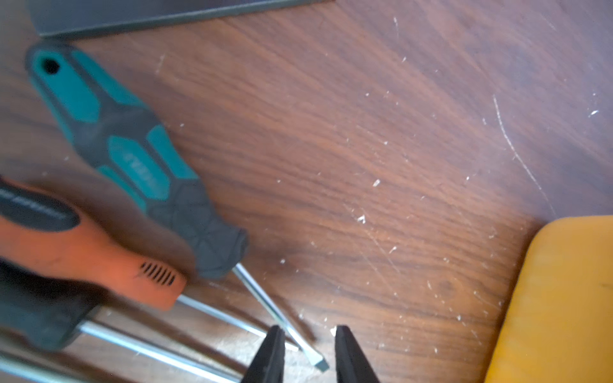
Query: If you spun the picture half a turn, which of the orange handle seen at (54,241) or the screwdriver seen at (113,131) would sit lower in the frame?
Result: the screwdriver
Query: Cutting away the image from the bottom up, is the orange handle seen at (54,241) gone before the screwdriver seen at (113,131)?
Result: yes
